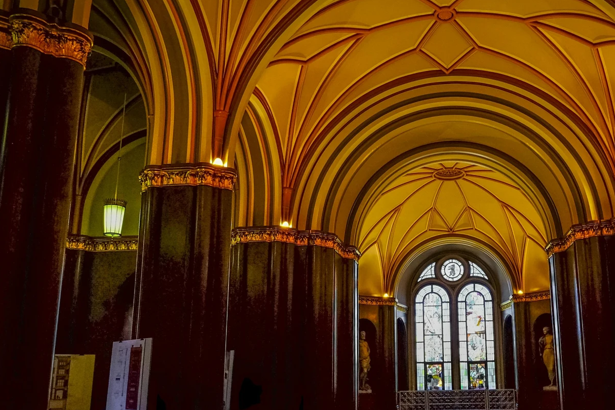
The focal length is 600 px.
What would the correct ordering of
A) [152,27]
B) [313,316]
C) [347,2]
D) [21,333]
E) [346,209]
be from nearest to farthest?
[21,333], [152,27], [347,2], [313,316], [346,209]

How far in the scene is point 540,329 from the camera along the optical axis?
20099mm

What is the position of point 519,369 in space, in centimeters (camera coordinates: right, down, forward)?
(730, 566, 1936)

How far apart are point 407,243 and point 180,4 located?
1541 cm

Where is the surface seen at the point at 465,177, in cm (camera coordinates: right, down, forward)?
(524, -92, 1944)

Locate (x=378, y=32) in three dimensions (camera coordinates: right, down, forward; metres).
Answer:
(1.35, -3.11, 11.21)

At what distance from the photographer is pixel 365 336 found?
21214 mm

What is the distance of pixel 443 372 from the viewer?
21.9 meters

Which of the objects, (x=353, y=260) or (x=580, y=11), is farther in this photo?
(x=353, y=260)

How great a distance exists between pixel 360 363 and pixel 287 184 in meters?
9.07

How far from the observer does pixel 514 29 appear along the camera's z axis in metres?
10.9

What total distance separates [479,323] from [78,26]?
780 inches

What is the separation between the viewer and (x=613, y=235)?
11.0 metres

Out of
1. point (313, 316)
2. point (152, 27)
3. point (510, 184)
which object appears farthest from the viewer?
point (510, 184)

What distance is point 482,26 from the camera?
11.1 meters

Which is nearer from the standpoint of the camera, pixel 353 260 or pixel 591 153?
pixel 591 153

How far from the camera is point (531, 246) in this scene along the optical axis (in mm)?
20884

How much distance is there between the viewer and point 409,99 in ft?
43.4

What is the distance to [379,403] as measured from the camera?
63.1ft

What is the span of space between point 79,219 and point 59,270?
30.5ft

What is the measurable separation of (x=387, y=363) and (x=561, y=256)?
896 centimetres

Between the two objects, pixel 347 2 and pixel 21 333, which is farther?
pixel 347 2

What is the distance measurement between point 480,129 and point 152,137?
27.8ft
